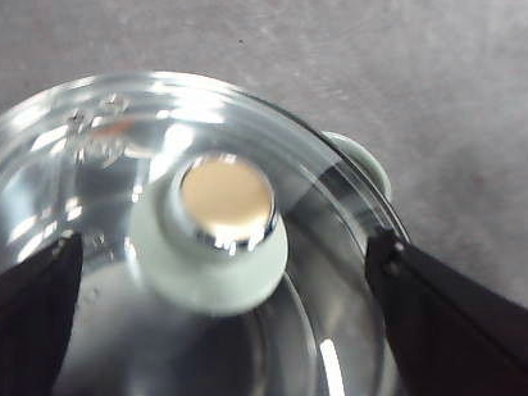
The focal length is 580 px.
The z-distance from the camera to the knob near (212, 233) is 22.4 cm.
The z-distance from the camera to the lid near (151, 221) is 24.8 cm.
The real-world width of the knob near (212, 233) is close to 6.1 cm.
